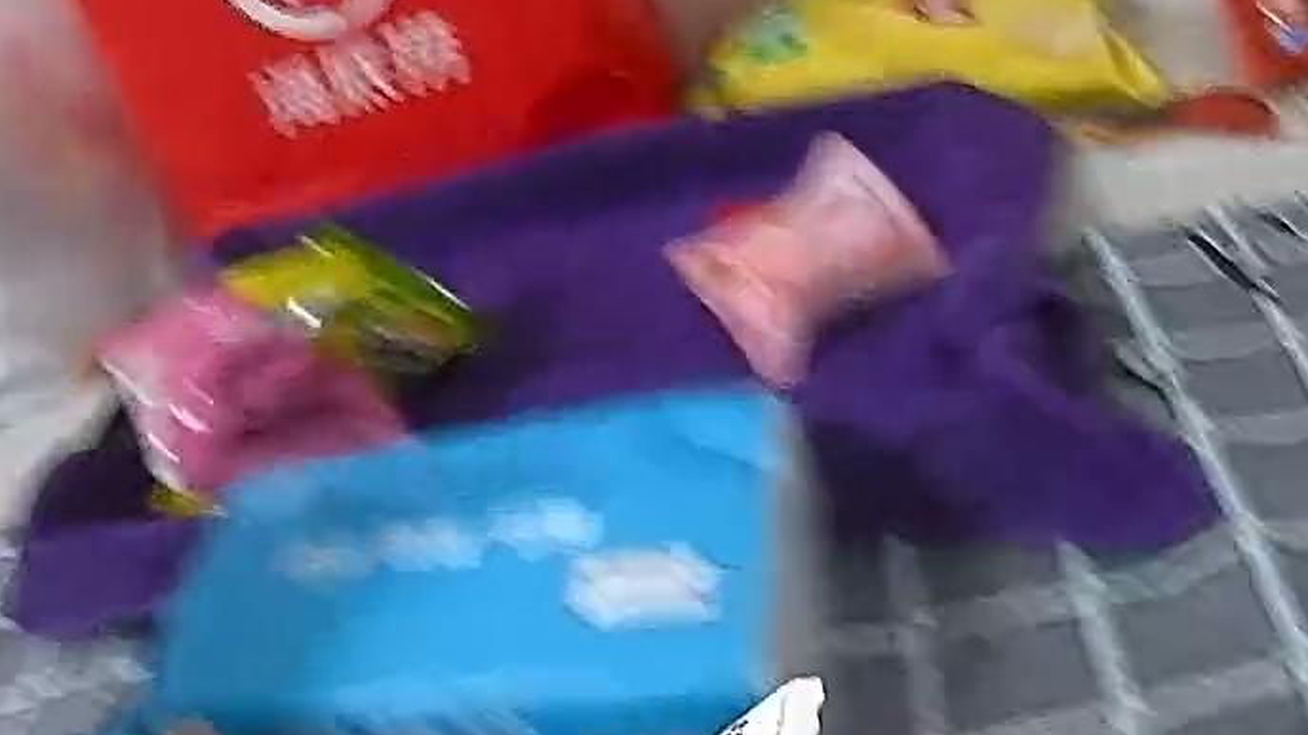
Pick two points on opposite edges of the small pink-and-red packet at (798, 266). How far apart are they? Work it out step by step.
Physical span ≈ 7.1 cm
Opposite edges: (722, 323), (901, 191)
Span in the image = √((901 − 722)² + (323 − 191)²) = 222 px
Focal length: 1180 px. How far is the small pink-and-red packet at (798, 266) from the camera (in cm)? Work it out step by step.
Distance = focal length × physical span ÷ span in the image = 1180 × 7.1 ÷ 222 = 37.7 cm
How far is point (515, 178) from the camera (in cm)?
46.5
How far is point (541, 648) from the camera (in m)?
0.229
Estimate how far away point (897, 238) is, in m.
0.359
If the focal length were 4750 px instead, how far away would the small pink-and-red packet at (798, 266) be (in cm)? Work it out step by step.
Distance = focal length × physical span ÷ span in the image = 4750 × 7.1 ÷ 222 = 151.9 cm
